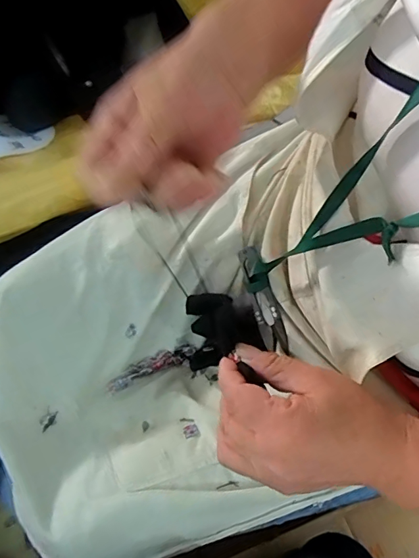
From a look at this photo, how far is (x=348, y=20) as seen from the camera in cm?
23.7

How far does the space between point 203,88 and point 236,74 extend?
0.090ft

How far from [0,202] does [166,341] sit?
33.7 cm

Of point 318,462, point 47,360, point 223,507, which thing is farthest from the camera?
point 47,360

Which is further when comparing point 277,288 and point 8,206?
point 8,206

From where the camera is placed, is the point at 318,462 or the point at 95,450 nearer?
the point at 318,462

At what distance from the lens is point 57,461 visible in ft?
1.421

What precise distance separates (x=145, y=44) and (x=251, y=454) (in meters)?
0.987

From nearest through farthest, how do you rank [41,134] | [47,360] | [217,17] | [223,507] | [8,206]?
[217,17] < [223,507] < [47,360] < [8,206] < [41,134]

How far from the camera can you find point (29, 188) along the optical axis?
24.97 inches

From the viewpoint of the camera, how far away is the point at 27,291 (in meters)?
0.434

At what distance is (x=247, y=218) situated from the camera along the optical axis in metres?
0.427

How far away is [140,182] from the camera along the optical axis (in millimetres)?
247

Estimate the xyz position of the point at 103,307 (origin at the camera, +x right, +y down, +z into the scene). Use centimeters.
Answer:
(-10.3, 2.8, 44.2)

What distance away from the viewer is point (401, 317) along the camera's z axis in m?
0.260

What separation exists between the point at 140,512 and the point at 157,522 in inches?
0.68

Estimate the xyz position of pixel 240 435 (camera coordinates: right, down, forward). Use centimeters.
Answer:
(1.9, 9.9, 28.4)

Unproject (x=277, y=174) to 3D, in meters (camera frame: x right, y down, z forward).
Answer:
(0.063, -0.097, 0.426)

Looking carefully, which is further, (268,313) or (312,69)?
(268,313)

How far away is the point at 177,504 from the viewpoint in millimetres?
391

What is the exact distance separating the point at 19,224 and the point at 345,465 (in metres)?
0.522

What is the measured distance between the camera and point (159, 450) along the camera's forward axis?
405 millimetres

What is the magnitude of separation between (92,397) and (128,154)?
0.295 m
